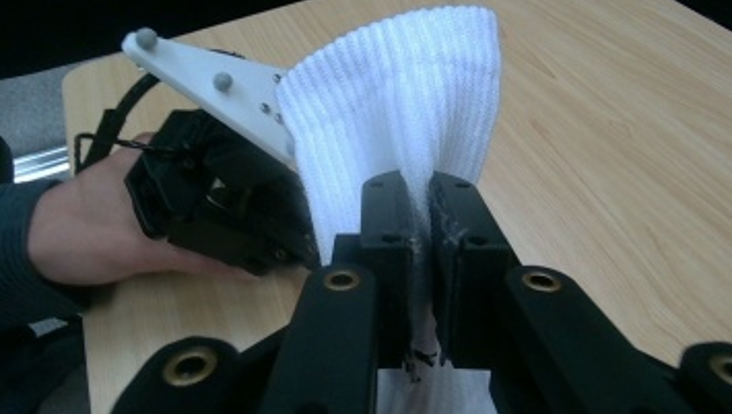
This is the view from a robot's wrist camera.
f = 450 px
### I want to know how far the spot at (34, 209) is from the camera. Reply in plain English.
23.5 centimeters, roughly.

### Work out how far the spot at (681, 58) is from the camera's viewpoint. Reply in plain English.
That's 40.1 centimeters.

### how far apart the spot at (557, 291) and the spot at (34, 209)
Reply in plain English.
They're about 26.3 centimeters apart.

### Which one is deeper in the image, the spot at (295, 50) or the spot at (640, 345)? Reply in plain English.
I think the spot at (295, 50).

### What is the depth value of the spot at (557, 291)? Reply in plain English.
About 6.8 centimeters.

